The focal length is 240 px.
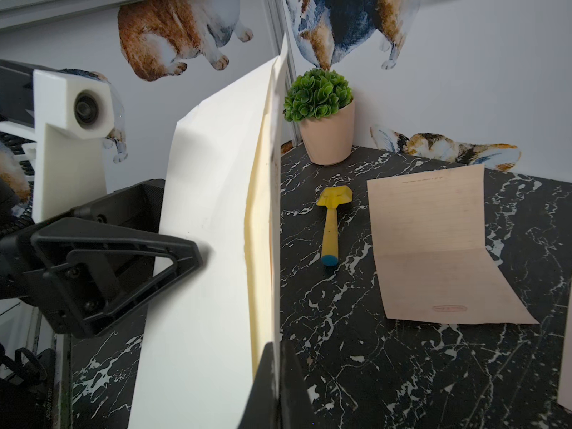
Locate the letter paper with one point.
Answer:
(255, 229)

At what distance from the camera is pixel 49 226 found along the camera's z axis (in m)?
0.116

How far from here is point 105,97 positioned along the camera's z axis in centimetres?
13.9

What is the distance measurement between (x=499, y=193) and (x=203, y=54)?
2.117 ft

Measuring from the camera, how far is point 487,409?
20.8 centimetres

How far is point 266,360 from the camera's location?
0.264 feet

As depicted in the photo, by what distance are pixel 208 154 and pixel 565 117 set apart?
0.518 m

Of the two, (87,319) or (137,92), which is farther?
(137,92)

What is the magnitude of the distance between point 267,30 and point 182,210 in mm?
663

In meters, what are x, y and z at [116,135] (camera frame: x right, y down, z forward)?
(-0.366, -0.160, 0.512)

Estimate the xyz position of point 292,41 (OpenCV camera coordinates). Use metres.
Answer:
(0.019, -0.450, 0.675)

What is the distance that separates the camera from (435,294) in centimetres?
29.3

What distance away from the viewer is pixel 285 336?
299 mm

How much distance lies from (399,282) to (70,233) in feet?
1.089

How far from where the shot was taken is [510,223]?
0.343 m

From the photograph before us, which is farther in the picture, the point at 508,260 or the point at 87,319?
the point at 508,260

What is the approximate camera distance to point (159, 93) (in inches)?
21.04

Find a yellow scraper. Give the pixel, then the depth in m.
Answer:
(332, 222), 0.395 m

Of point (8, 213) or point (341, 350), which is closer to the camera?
point (8, 213)
